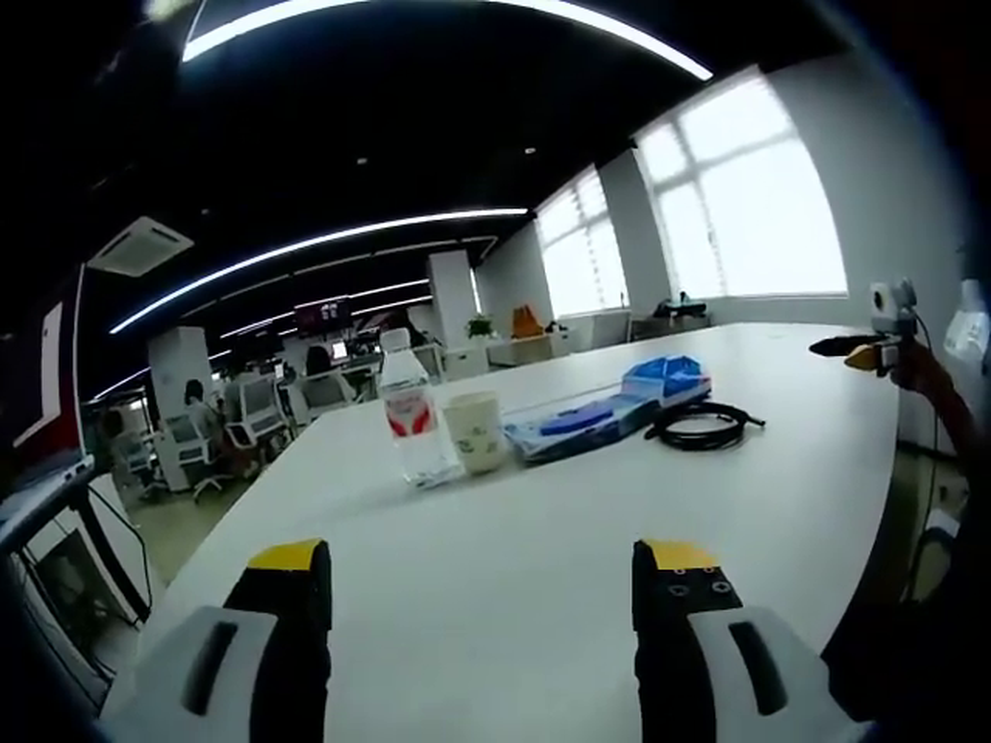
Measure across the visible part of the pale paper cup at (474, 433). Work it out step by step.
Physical size: about 5.9 cm
Endpoints: (452, 438), (502, 428)
Apparent size = sqrt((502 - 452)^2 + (438 - 428)^2) = 51 px
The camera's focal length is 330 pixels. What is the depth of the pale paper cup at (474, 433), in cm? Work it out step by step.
Depth = focal length * physical size / apparent size = 330 * 5.9 / 51 = 38.2 cm
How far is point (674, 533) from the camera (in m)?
0.197
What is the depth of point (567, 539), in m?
0.229
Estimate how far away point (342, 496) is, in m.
0.371
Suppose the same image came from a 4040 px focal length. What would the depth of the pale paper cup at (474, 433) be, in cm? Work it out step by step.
Depth = focal length * physical size / apparent size = 4040 * 5.9 / 51 = 467.4 cm
